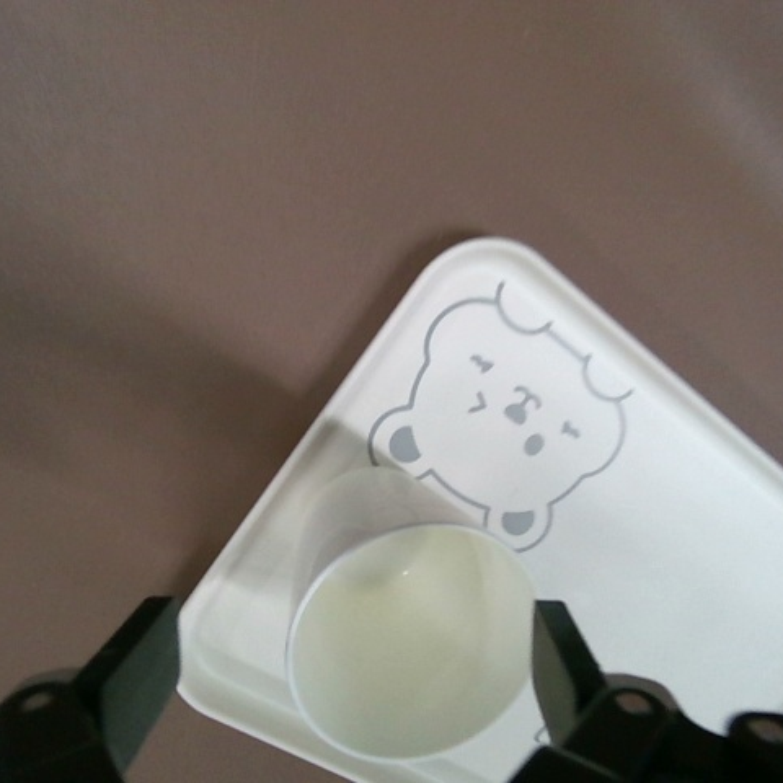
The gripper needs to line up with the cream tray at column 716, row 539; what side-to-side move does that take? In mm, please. right: 158
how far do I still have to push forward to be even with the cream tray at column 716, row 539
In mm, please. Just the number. 124
